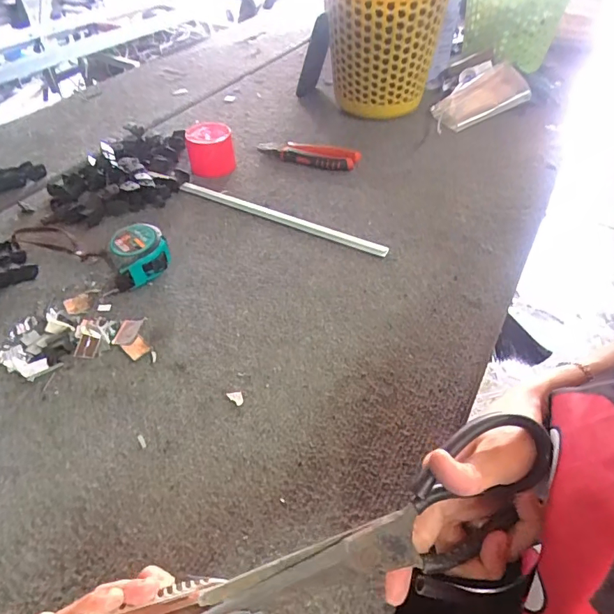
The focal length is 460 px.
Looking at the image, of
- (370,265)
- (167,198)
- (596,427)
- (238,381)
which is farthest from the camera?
(167,198)

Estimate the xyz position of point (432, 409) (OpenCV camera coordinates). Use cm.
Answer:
(10.6, 8.6, 38.4)

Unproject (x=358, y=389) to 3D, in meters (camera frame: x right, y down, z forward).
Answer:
(0.045, 0.072, 0.400)

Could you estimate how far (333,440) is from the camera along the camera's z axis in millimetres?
366

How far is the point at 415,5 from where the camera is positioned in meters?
0.622

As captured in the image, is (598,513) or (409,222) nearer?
(598,513)

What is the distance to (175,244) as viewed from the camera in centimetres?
53.7

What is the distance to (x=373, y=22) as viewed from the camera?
64.0cm

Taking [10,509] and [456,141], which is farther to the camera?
[456,141]

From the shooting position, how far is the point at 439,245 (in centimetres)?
53.5

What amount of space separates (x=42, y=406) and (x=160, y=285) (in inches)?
6.49

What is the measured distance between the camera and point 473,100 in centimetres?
75.9

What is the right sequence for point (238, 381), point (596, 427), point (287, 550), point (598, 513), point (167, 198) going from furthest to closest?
point (167, 198) → point (238, 381) → point (287, 550) → point (596, 427) → point (598, 513)

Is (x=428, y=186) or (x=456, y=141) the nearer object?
(x=428, y=186)

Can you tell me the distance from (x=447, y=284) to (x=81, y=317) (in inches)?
14.91

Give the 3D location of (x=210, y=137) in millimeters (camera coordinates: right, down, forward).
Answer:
(-131, -229, 619)

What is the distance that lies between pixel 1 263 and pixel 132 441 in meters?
0.267

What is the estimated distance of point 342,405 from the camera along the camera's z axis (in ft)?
1.276

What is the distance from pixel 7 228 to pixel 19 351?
0.219 m

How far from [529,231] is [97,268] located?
0.508 meters

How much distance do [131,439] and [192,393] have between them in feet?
0.201

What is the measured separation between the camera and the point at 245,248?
537 millimetres

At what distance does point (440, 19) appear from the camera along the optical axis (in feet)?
2.239
